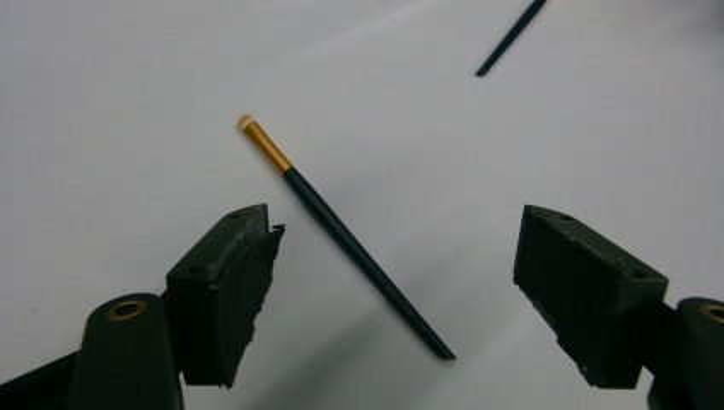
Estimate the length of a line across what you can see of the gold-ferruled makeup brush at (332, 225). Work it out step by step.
Actual span: about 15.7 cm
Opposite edges: (241, 118), (447, 360)
Span in the image = sqrt((447 - 241)^2 + (360 - 118)^2) = 318 px
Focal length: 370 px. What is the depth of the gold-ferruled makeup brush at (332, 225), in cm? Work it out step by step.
Distance from the camera = focal length * actual span / span in the image = 370 * 15.7 / 318 = 18.3 cm
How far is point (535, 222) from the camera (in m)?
0.094
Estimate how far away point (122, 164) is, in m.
0.182
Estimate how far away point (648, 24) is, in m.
0.278
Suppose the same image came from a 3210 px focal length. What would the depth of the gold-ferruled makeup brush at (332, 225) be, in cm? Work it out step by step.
Distance from the camera = focal length * actual span / span in the image = 3210 * 15.7 / 318 = 158.5 cm
